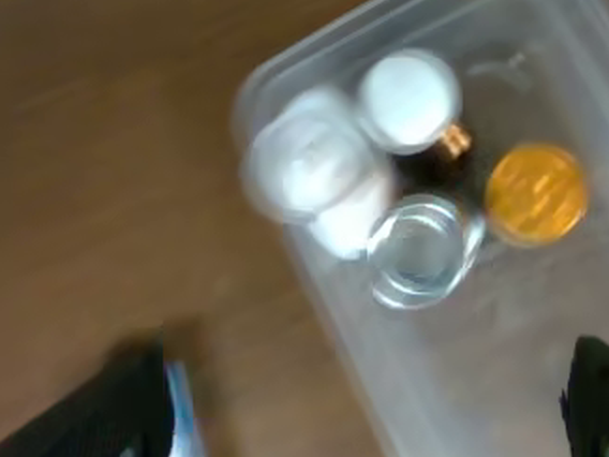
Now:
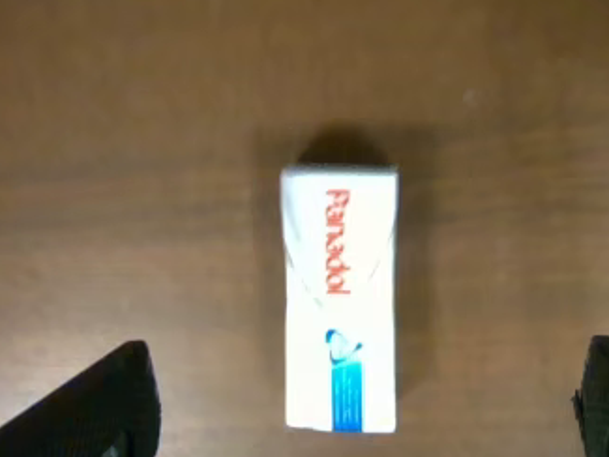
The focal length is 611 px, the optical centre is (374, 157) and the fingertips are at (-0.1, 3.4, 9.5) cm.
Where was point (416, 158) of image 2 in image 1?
[197, 344]
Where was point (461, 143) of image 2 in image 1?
[226, 322]
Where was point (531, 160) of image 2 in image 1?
[283, 321]
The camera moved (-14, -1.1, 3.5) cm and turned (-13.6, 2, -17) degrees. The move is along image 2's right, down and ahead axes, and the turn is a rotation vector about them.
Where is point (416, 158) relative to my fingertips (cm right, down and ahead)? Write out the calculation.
In image 1: (197, 344)
Lens distortion: small
Corrected for the turn = (197, 344) rotated by (13.6, -2, 17) degrees = (155, 136)
Parallax in x = 155 - 416 = -261 px
Pixels from centre = 155 - 374 = -219 px
Depth = (focal length × move right - pixels from centre × move ahead) / parallax = (611 × (-14) - (-219) × 3.5) / (-261) = (-8554 - (-766.5)) / (-261) = -7787.5 / (-261) = 29.8 cm
Right of the camera = (x - centre x) × depth / focal length = (416 - 374) × 29.8 / 611 = 2.0 cm
Down from the camera = (y - centre y) × depth / focal length = (158 - 157) × 29.8 / 611 = 0.0 cm
Offset = (right, down, depth) - fingertips = (2.0, 0.0, 29.8) - (-0.1, 3.4, 9.5) = (2.1, -3.4, 20.3) cm
Is that point where the fingertips would close? no
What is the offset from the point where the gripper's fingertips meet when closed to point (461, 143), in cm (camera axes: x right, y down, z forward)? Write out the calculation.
In image 1: (226, 322)
Lens distortion: small
Corrected for the turn = (226, 322) rotated by (13.6, -2, 17) degrees = (188, 124)
Parallax in x = 188 - 461 = -273 px
Pixels from centre = 188 - 374 = -186 px
Depth = (focal length × move right - pixels from centre × move ahead) / parallax = (611 × (-14) - (-186) × 3.5) / (-273) = (-8554 - (-651)) / (-273) = -7903 / (-273) = 28.9 cm
Right of the camera = (x - centre x) × depth / focal length = (461 - 374) × 28.9 / 611 = 4.1 cm
Down from the camera = (y - centre y) × depth / focal length = (143 - 157) × 28.9 / 611 = -0.7 cm
Offset = (right, down, depth) - fingertips = (4.1, -0.7, 28.9) - (-0.1, 3.4, 9.5) = (4.2, -4.1, 19.4) cm
Is that point where the fingertips would close? no
